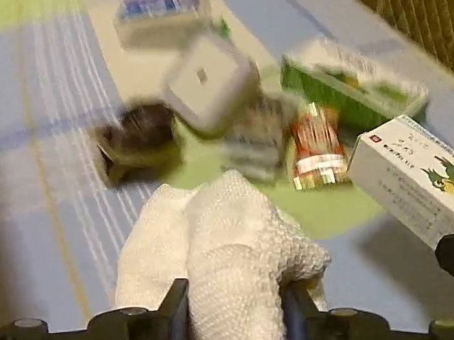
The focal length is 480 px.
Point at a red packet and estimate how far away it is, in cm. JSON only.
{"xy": [318, 149], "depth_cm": 33.9}
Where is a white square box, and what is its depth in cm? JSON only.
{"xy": [208, 82], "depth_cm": 34.7}
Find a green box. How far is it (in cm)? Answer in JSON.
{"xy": [350, 85], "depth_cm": 36.8}
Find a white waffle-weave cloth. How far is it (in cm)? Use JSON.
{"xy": [234, 255], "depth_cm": 14.7}
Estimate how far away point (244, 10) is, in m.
0.50
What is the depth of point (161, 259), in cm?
16.7
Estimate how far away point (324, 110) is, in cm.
36.3
